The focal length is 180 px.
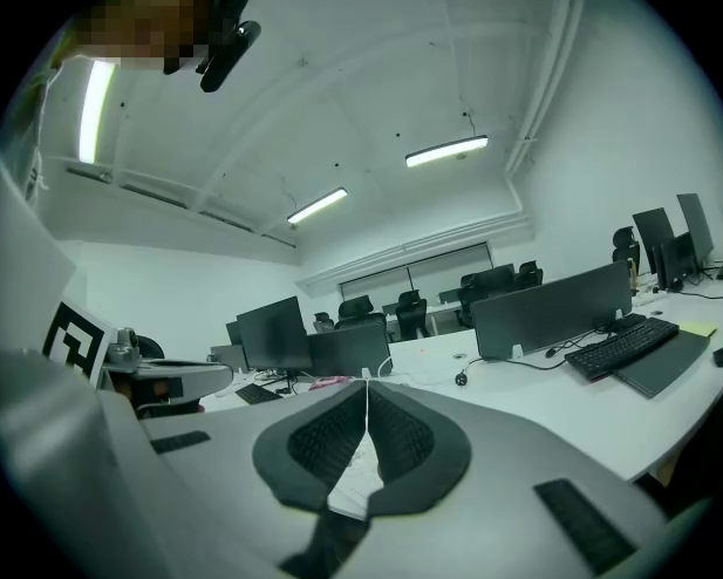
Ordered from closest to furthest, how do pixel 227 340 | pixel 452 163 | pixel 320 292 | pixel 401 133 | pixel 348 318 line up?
pixel 348 318 < pixel 401 133 < pixel 227 340 < pixel 452 163 < pixel 320 292

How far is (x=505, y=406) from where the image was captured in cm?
32.8

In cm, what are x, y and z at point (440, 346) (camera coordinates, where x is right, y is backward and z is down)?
(47.5, -99.0, 34.5)

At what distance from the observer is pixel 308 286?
184.72 inches

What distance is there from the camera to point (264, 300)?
11.153 feet

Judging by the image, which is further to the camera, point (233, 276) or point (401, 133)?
point (233, 276)

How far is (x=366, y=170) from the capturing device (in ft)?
8.949

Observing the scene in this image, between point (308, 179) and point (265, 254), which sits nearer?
point (308, 179)

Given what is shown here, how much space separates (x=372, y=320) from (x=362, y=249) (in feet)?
8.676

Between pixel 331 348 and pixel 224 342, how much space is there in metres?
2.643

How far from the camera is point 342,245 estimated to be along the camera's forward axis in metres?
4.154

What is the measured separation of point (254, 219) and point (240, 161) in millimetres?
1647

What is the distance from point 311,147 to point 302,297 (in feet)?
10.774

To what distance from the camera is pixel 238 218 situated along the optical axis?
330.9 cm

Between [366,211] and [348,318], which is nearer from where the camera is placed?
[348,318]

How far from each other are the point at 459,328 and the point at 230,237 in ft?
16.105

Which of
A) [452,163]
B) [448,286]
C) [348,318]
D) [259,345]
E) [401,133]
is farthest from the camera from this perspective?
[448,286]

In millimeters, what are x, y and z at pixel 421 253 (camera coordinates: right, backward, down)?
(1214, -3461, -733)

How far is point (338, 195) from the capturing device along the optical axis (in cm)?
259.8

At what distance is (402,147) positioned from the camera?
8.015 ft

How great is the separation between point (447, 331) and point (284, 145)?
418.1cm

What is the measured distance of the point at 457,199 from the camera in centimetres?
307.5

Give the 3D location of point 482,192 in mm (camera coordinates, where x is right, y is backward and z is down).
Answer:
(2389, -2863, -1946)
